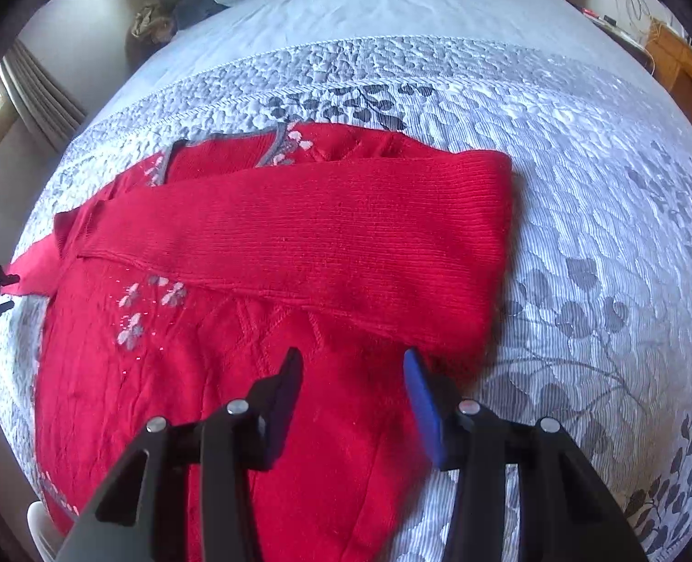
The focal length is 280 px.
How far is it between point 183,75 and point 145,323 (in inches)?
21.66

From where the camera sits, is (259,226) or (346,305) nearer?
(346,305)

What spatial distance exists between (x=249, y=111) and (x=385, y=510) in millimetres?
386

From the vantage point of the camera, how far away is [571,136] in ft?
0.554

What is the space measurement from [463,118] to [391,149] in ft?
0.269

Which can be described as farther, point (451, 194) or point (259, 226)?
point (259, 226)

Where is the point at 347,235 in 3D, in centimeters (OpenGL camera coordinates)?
(0.1, 2.8, -17.1)

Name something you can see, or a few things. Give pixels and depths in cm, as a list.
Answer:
- red sweater (214, 398): 14.3 cm
- bedspread (581, 260): 13.0 cm
- flower embroidery (137, 316): 17.7 cm

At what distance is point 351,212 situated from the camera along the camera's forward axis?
177 millimetres

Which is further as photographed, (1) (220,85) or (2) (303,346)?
(1) (220,85)

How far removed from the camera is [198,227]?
20.2 centimetres

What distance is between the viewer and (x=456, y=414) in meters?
0.073

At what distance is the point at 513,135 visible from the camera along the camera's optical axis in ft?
0.599

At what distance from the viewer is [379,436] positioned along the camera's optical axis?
12.0 centimetres

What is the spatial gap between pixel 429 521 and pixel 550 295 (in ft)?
0.459

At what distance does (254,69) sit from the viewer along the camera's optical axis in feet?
1.080

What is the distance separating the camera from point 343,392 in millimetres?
133

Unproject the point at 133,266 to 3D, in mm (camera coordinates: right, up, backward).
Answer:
(-193, 14, -202)
